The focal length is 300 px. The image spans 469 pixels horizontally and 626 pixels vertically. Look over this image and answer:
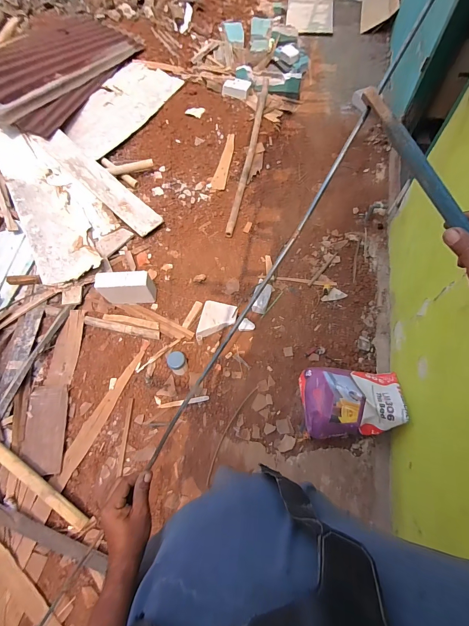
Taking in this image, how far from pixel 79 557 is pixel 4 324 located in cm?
124.6

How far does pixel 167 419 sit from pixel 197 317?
0.58 meters

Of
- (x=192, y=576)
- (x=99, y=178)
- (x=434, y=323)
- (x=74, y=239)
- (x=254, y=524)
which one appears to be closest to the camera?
(x=192, y=576)

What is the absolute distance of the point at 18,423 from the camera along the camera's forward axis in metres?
1.42

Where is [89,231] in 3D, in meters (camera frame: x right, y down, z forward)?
(-0.935, -0.517, 1.981)

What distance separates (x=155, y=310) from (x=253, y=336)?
603mm

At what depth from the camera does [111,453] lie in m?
1.38

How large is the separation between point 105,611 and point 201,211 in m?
2.10

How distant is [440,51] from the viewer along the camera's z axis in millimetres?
2049

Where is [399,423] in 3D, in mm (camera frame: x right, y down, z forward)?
(682, 460, 1199)

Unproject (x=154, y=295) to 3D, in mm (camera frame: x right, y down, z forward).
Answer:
(-473, -91, 1770)

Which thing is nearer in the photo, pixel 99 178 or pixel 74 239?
pixel 74 239

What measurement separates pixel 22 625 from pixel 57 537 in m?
0.30

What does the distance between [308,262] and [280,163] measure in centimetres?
93.7

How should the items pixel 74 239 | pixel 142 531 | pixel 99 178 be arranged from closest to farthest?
pixel 142 531 < pixel 74 239 < pixel 99 178

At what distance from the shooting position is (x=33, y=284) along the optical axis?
179.0 centimetres

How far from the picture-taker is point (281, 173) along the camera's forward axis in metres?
2.36

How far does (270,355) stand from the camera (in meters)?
1.64

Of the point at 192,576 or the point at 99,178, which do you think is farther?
the point at 99,178

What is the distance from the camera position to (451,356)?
3.556 feet

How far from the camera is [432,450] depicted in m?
1.02

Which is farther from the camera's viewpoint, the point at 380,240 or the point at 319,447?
the point at 380,240

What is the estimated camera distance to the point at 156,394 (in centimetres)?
151.7
